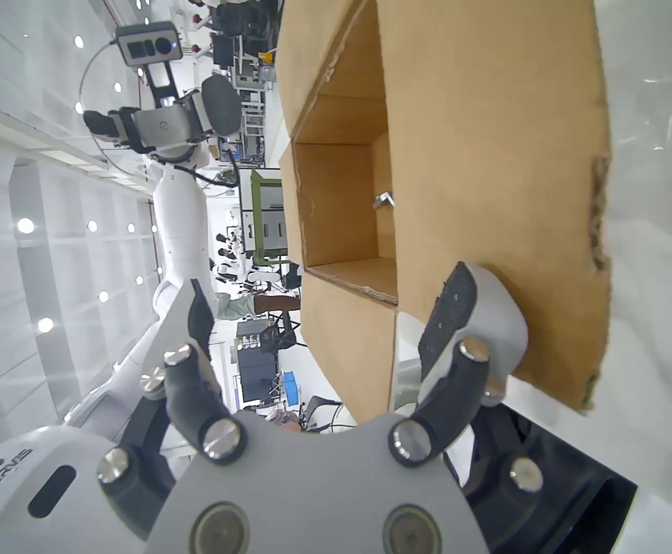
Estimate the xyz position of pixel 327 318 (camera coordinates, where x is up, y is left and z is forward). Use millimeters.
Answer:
(-66, 3, 328)

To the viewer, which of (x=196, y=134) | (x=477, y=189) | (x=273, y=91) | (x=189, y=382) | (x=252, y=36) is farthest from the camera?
(x=273, y=91)

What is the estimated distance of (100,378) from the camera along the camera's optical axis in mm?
4507

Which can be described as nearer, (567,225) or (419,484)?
(419,484)

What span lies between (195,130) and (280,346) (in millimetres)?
3295

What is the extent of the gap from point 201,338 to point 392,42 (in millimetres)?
192

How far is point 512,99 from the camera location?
3.51 inches

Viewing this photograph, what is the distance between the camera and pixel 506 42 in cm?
8.7

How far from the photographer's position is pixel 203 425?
0.205ft

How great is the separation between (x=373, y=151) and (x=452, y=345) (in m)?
0.462

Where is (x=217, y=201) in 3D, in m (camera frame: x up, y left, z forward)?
(1.438, 2.455, 5.462)

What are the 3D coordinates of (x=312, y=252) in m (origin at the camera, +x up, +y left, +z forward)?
(0.028, 0.032, 0.468)

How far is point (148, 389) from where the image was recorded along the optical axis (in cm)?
7.6

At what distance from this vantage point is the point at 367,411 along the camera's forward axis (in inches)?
8.94

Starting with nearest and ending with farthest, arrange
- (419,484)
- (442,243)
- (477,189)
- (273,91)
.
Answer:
(419,484) < (477,189) < (442,243) < (273,91)

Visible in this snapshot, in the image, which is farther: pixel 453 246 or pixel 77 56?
pixel 77 56

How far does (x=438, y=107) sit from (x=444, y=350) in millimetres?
116

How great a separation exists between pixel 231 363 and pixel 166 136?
6.385m

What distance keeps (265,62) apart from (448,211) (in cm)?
460.8

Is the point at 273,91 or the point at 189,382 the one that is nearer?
the point at 189,382

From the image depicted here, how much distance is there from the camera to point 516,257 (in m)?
0.097

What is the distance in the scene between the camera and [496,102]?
95 millimetres

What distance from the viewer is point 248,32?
10.522 feet
